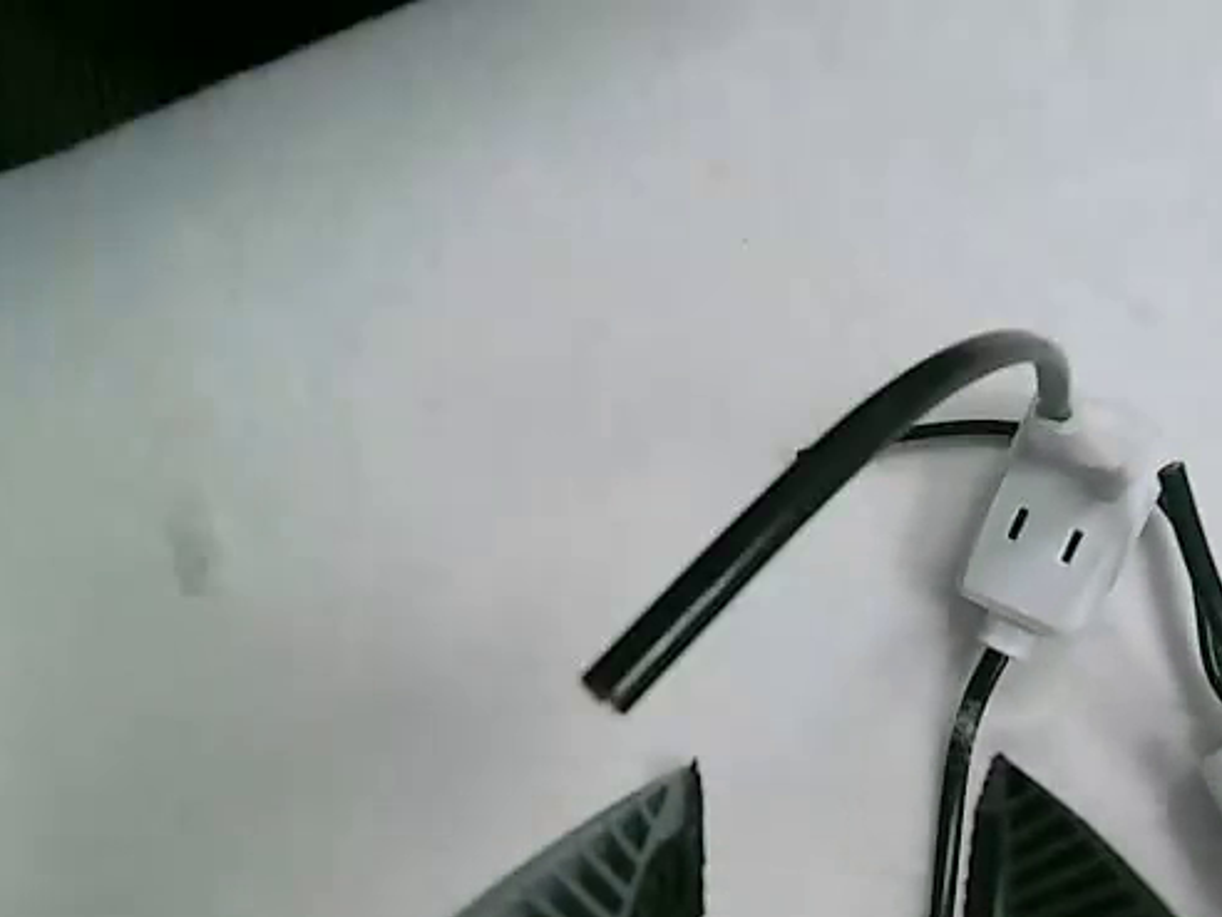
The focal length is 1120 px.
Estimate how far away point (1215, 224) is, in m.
0.251
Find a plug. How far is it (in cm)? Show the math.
Position in the image: (1071, 508)
Endpoints: (1013, 654), (1107, 410)
Span in pixels = √((1107 - 1013)² + (654 - 410)²) = 261 px
True span ≈ 5.3 cm
Depth = focal length × true span / span in pixels = 1120 × 5.3 / 261 = 22.7 cm
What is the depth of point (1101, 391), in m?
0.252
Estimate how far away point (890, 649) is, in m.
0.254
